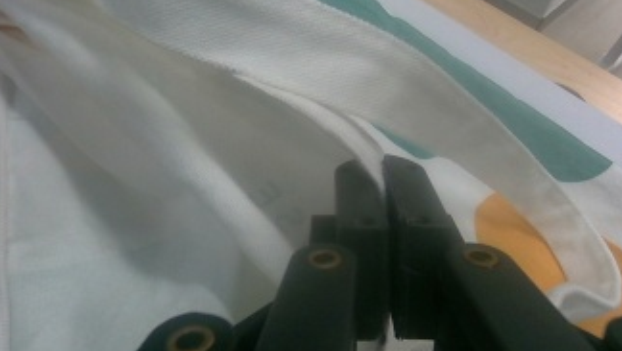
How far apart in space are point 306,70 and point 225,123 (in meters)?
0.039

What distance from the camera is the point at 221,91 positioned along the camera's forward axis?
14.4 centimetres

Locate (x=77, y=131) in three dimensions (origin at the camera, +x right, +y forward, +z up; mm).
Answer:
(-108, 200, 21)

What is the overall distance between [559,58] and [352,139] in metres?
0.371

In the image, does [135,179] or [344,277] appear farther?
[135,179]

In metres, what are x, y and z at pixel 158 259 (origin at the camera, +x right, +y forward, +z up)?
(-0.063, 0.180, -0.035)

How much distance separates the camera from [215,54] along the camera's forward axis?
0.116 meters

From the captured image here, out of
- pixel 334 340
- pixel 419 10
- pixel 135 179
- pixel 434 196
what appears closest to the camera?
pixel 334 340

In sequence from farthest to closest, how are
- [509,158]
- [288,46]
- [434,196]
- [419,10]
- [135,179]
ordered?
[419,10]
[135,179]
[509,158]
[288,46]
[434,196]

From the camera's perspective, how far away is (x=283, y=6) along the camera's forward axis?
0.109 metres

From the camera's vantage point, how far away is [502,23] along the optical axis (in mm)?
419

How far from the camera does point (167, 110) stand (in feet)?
0.509

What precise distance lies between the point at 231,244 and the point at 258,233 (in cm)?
2.8

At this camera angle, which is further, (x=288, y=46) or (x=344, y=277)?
(x=288, y=46)

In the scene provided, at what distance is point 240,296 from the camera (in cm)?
16.5

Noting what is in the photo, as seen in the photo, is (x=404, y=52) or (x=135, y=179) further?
(x=135, y=179)

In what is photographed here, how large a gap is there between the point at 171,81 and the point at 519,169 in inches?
5.65

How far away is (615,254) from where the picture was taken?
189 millimetres

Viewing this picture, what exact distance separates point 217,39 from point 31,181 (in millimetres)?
136

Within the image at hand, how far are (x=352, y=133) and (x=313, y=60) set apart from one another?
2.5 cm

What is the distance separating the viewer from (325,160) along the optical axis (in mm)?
137

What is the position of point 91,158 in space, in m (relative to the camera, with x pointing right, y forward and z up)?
(-0.102, 0.201, 0.008)

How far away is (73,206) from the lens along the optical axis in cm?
19.1
